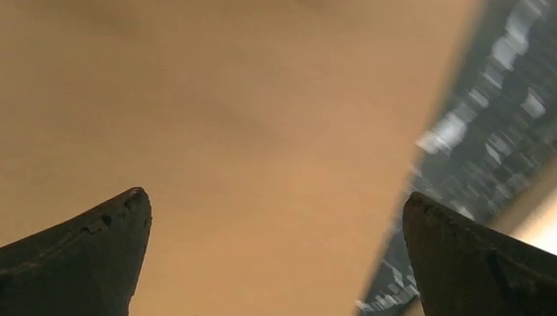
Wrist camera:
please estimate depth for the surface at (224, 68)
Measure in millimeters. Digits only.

211

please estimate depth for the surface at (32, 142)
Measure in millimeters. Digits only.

223

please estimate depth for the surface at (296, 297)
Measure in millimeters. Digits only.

307

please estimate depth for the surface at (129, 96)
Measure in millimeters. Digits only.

215

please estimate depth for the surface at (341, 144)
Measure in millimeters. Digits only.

239

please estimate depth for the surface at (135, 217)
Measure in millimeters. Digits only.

135

